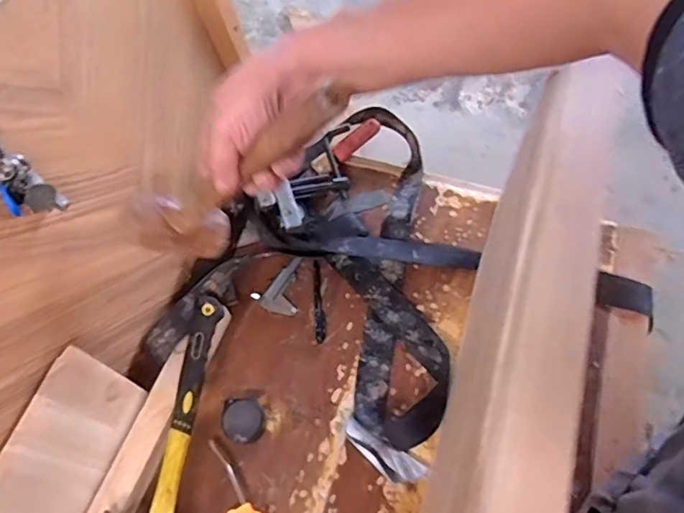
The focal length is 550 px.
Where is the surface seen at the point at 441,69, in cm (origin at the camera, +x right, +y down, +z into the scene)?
(7.0, -13.2, 38.6)

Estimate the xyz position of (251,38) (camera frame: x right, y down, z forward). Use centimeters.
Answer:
(-37.5, -90.0, 225.4)

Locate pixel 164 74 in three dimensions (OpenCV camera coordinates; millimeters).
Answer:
(-218, -224, 672)

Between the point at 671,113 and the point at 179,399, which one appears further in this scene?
the point at 179,399

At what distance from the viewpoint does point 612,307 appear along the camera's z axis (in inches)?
31.15

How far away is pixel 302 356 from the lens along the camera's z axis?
0.78 meters

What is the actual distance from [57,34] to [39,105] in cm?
6.8

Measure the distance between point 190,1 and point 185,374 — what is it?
0.48m

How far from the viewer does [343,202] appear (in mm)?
901

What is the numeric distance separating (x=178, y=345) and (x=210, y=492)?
0.643 ft

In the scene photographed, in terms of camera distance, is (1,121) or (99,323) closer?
(1,121)

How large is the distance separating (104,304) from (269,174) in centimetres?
35.3

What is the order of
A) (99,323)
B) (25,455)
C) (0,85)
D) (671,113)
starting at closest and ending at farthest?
1. (671,113)
2. (0,85)
3. (25,455)
4. (99,323)

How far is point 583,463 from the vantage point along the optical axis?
0.69 m

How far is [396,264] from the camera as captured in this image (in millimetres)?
839

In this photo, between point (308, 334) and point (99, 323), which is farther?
point (308, 334)

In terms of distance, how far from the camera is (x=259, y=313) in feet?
2.67

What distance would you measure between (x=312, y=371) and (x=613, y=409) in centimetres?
40.4

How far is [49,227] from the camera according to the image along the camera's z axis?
1.803ft

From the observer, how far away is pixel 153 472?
70.9 cm

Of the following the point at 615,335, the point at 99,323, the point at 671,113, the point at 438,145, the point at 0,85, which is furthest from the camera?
the point at 438,145

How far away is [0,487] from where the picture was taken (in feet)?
1.79

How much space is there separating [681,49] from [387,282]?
596 mm
